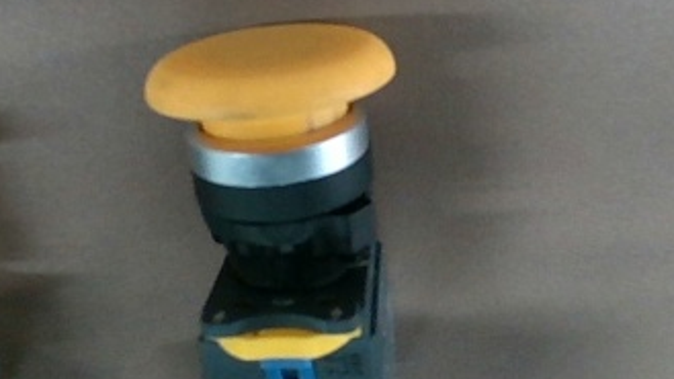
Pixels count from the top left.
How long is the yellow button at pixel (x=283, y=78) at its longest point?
It's 41 millimeters long.
